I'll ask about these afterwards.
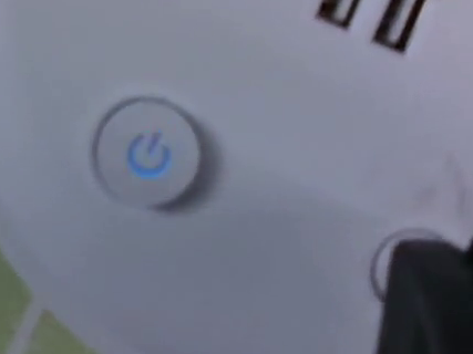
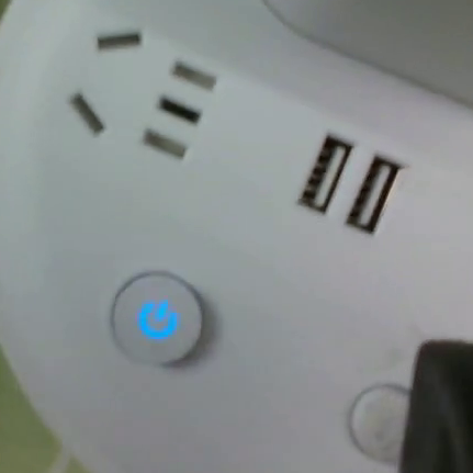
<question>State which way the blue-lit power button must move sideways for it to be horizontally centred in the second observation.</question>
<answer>Right.</answer>
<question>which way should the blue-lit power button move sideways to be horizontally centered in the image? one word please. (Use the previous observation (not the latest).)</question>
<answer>Right.</answer>
